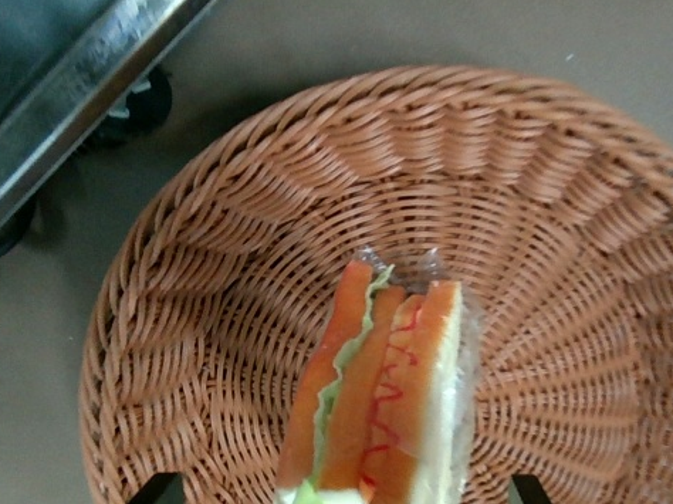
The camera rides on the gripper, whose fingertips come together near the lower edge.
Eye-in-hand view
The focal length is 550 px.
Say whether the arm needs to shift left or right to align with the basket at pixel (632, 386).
Right
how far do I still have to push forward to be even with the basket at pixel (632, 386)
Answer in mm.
107 mm
